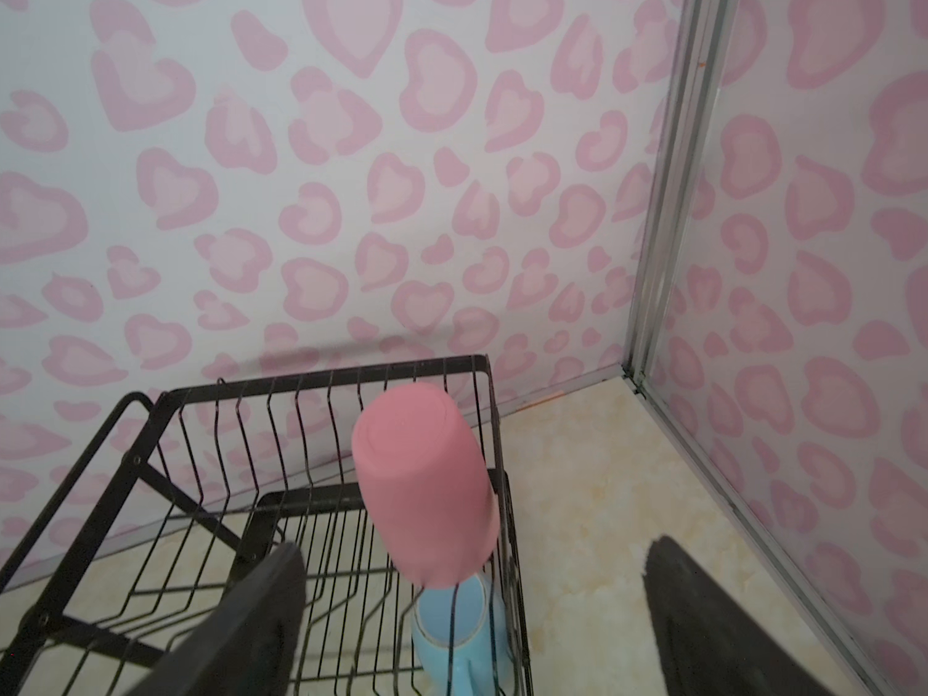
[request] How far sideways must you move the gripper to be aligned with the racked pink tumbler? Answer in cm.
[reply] left 2.1 centimetres
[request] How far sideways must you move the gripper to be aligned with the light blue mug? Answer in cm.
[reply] right 0.3 centimetres
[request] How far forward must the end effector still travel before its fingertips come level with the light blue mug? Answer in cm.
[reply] 10.8 centimetres
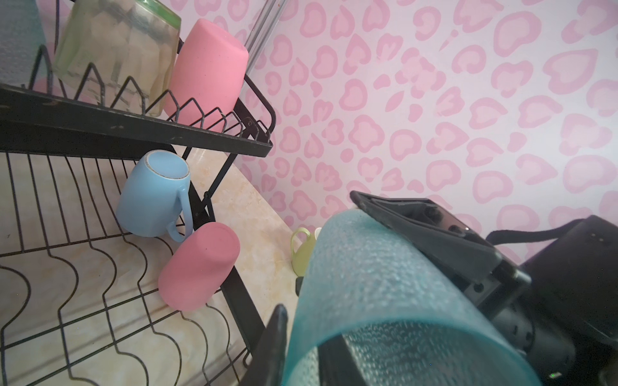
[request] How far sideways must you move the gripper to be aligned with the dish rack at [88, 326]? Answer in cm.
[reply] left 23.0 centimetres
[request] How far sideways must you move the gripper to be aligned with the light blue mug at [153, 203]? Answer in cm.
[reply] left 20.1 centimetres
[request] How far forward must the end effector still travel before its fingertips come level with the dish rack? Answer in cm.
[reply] 8.4 centimetres
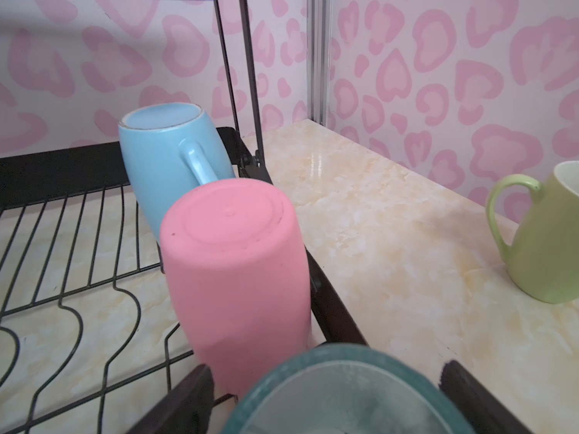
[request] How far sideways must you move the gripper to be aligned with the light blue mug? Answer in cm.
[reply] left 10.4 centimetres
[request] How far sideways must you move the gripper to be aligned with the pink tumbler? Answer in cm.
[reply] left 3.7 centimetres
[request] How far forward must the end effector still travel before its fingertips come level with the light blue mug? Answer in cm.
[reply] 11.7 centimetres
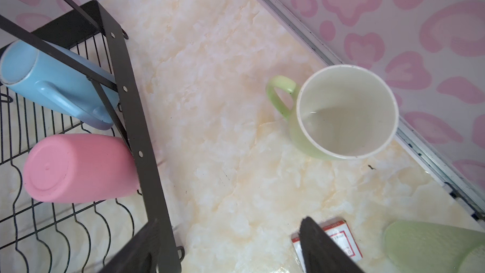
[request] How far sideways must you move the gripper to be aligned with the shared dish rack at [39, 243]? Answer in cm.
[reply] left 29.0 centimetres
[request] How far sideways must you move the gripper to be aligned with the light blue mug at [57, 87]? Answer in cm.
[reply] left 20.1 centimetres
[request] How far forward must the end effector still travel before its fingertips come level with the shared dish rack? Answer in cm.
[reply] 10.6 centimetres
